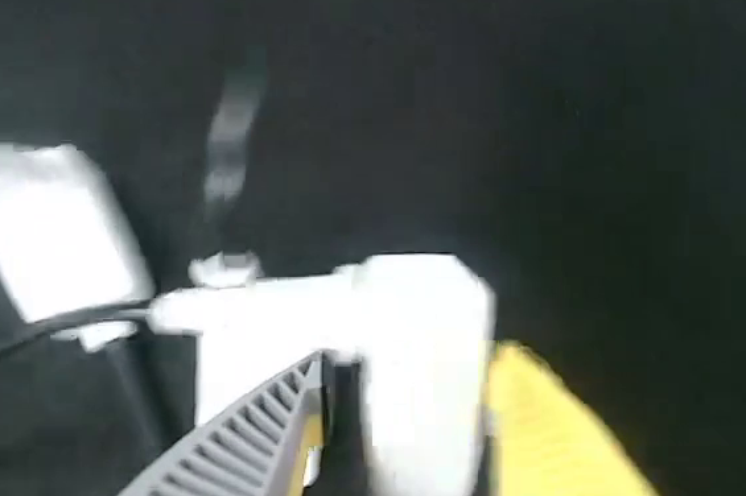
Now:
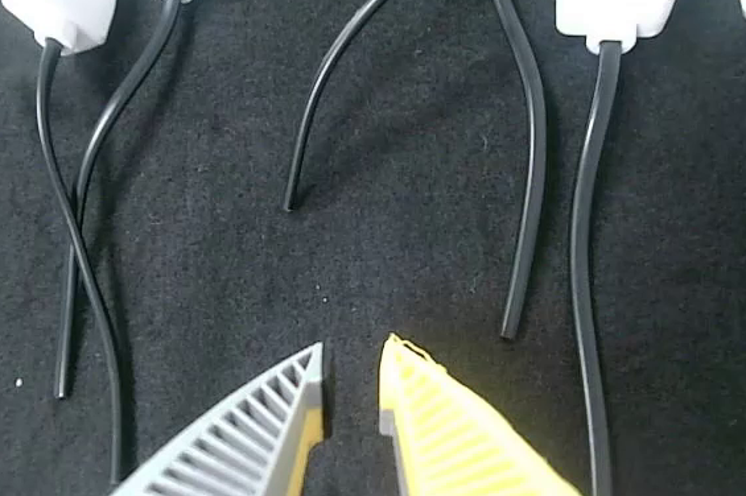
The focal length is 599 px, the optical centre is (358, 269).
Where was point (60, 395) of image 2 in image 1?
out of view
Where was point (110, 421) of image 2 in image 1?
out of view
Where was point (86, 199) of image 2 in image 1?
out of view
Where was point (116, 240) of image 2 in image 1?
out of view
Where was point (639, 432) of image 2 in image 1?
out of view
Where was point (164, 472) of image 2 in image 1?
on the gripper
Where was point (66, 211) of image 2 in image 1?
out of view
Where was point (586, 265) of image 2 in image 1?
out of view
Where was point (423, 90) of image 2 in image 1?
out of view
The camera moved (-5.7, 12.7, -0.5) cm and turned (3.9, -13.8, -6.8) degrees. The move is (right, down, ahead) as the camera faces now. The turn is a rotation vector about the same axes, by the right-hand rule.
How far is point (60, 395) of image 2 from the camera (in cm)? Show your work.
Match in image 1: out of view, so can't triangulate
Estimated depth ~ 17.0 cm
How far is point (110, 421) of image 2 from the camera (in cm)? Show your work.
Match in image 1: out of view, so can't triangulate
Estimated depth ~ 16.6 cm
